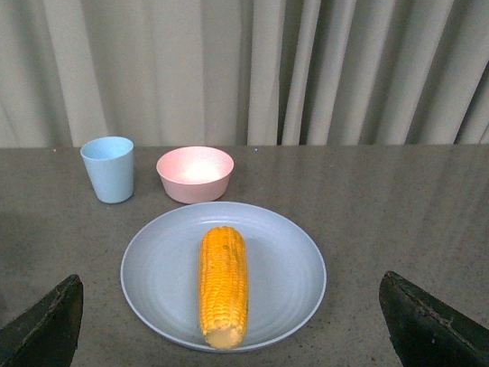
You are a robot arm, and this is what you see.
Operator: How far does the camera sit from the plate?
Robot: 42.2 cm.
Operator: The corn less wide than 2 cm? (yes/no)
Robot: No.
